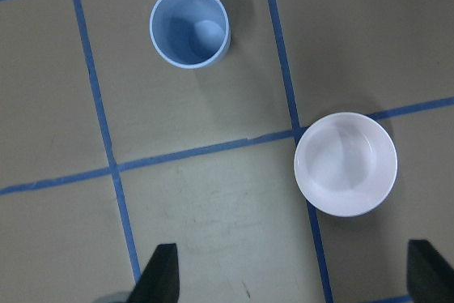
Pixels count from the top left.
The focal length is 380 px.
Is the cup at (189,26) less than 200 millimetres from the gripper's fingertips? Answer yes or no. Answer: No
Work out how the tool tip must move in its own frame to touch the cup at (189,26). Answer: 104 millimetres to the left; 132 millimetres up; 322 millimetres forward
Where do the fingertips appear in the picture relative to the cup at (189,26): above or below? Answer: Below
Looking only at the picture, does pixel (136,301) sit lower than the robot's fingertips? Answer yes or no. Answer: Yes
